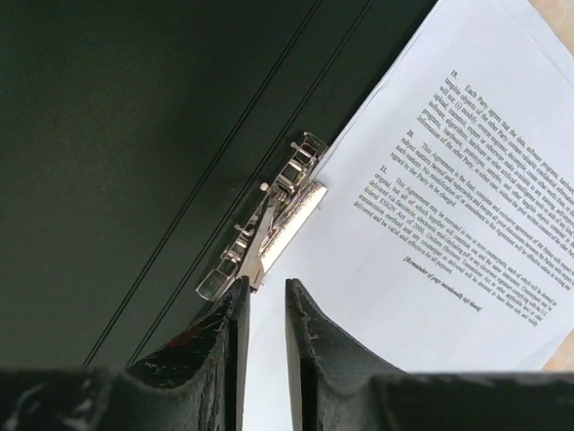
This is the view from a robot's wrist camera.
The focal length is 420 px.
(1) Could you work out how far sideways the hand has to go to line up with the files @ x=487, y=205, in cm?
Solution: Something like 12.3 centimetres right.
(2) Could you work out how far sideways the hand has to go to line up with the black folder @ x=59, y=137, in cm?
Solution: Something like 9.1 centimetres left.
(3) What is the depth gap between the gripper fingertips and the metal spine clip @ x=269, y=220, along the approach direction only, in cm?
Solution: 5.8 centimetres forward.
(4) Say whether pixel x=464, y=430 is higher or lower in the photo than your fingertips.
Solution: In the photo, pixel x=464, y=430 appears lower than the fingertips.
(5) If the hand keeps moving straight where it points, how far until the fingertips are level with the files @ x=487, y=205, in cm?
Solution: Around 8.2 centimetres forward.
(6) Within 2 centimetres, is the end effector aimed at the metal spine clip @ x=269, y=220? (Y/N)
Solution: N
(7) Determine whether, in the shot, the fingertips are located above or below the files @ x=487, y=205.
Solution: The fingertips appear below the files @ x=487, y=205 in the shot.
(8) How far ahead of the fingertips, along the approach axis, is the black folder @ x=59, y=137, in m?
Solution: 0.068 metres in the pointing direction.
